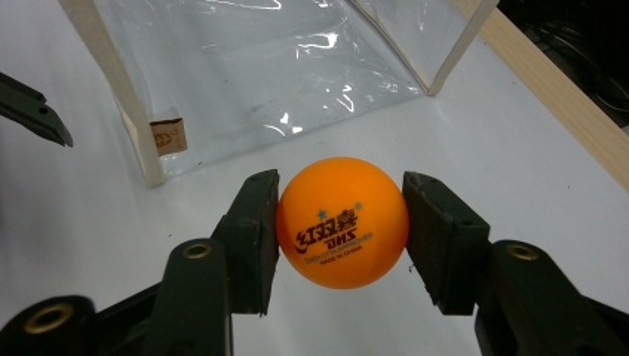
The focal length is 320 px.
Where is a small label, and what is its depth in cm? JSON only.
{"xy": [165, 135], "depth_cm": 18.2}
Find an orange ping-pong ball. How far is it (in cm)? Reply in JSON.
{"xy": [341, 221], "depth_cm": 7.1}
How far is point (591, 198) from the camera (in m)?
0.270
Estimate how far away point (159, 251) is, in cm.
19.6
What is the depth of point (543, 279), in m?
0.058
